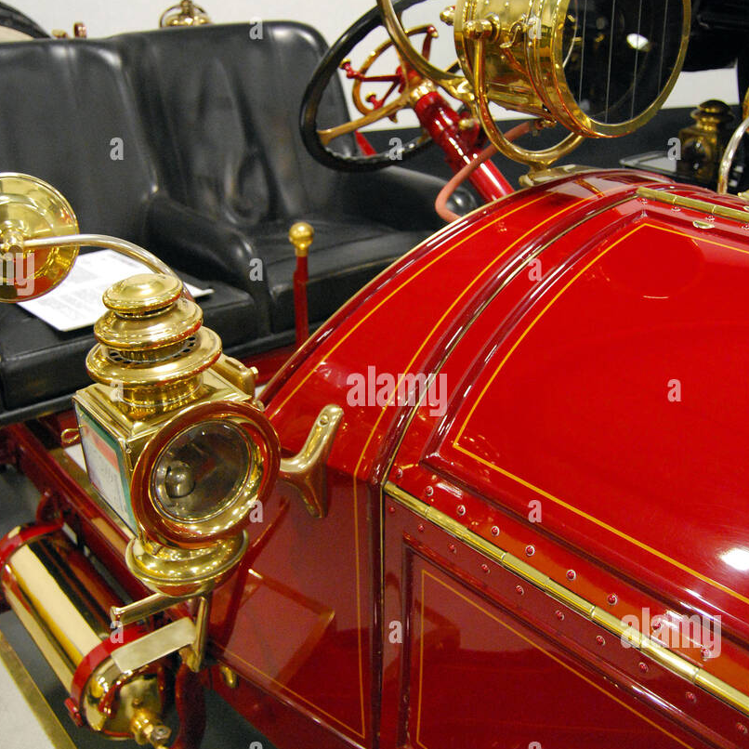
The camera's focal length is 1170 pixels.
sensor-to-brass side lamp at (564, 30) distance: 44.4 in
the brass lamp housing at (165, 420) distance from viewpoint: 38.0 in
the lamp glass lens at (622, 32) depth (from camera): 46.3 in
the brass lamp housing at (165, 420) / the brass side lamp at (564, 30) distance: 21.2 in
point (702, 473) depth value: 35.7 in
